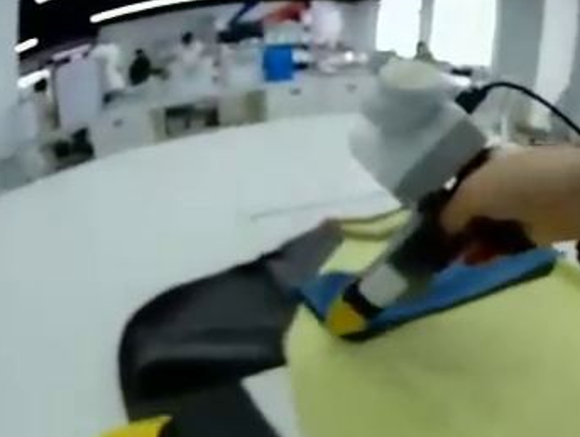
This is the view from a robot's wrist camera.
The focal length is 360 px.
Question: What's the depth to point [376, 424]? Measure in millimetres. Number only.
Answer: 202

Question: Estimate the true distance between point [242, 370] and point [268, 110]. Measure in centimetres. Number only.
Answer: 221.1

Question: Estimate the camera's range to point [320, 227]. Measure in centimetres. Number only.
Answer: 44.4

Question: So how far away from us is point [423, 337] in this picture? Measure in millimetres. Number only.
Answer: 266

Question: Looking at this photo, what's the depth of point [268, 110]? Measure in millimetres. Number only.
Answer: 2308

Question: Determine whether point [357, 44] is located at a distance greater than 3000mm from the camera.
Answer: Yep.

